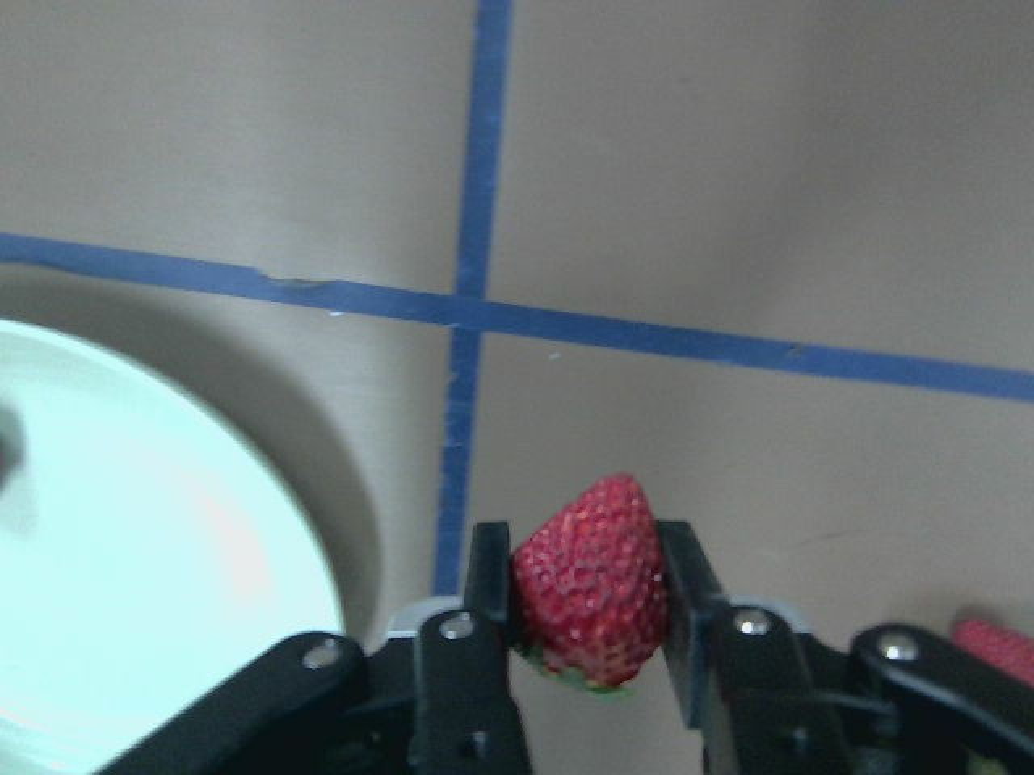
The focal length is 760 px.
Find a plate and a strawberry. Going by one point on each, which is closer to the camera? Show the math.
Plate: pixel (163, 557), depth ≈ 25.9 cm
Strawberry: pixel (587, 572), depth ≈ 12.7 cm
Comparison: 12.7 < 25.9
Closer to the camera: strawberry
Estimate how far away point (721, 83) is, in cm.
20.4
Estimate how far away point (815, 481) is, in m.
0.247
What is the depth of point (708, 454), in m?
0.245
